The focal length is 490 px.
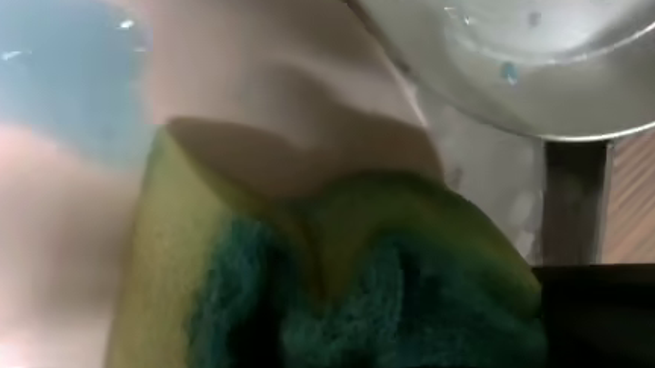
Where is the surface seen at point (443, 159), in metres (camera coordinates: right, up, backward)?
(0.031, 0.006, -0.133)

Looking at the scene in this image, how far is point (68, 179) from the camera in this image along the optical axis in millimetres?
76

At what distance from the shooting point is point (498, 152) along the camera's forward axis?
0.484 feet

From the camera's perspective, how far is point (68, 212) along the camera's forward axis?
0.256 ft

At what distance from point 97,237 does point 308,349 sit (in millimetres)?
41

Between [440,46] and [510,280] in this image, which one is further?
[440,46]

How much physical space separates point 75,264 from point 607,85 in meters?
0.156

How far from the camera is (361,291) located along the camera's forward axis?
7.4 centimetres

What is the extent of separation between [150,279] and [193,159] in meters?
0.021

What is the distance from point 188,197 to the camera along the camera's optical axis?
3.02 inches

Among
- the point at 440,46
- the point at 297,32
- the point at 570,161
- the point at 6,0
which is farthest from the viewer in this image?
the point at 570,161

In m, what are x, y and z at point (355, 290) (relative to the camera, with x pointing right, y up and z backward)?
(0.004, -0.016, -0.074)

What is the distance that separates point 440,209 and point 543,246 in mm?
111

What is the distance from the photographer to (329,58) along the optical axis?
97 mm

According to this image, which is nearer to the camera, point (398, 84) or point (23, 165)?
point (23, 165)

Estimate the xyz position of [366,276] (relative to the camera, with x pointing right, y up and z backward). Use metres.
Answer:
(0.006, -0.014, -0.075)

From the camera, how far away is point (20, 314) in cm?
8.1

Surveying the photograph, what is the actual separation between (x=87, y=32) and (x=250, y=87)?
28 millimetres

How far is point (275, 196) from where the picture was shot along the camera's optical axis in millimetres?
92

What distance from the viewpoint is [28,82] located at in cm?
6.9

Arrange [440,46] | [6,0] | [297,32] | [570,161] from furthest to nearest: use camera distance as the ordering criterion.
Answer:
[570,161] > [440,46] > [297,32] > [6,0]

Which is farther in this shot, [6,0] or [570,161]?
[570,161]
